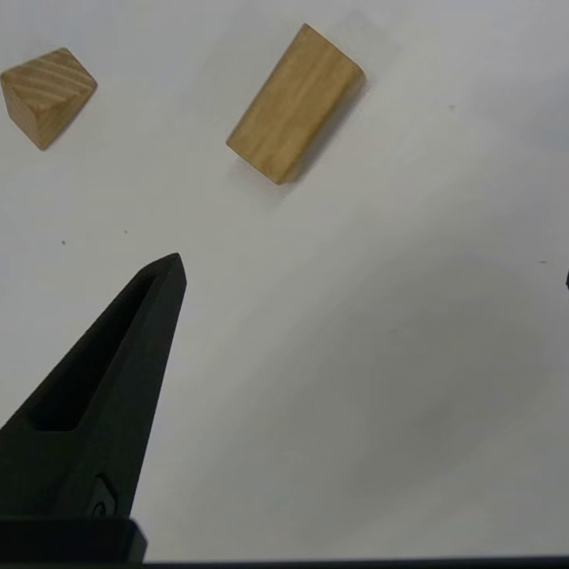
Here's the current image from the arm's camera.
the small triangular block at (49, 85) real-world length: 4.4 centimetres
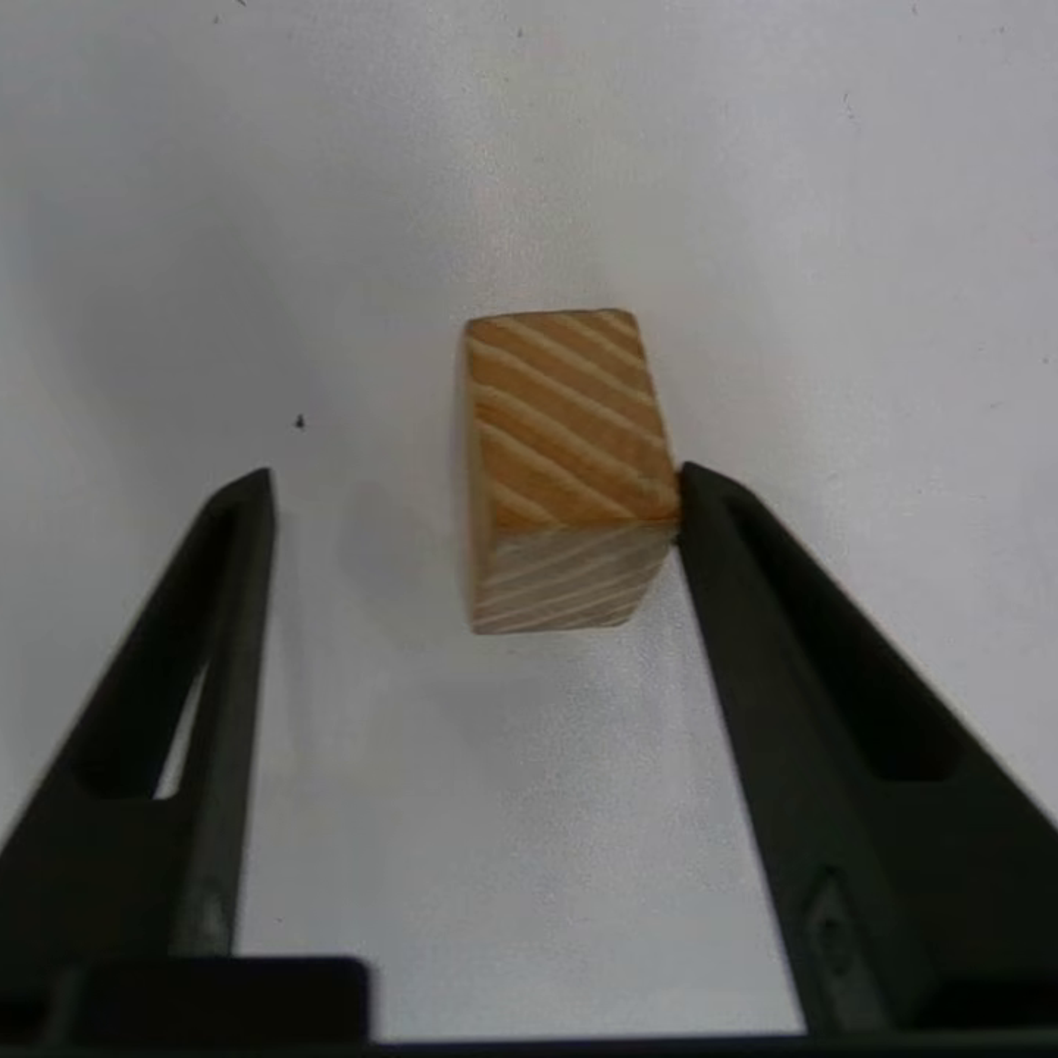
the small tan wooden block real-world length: 4.8 centimetres
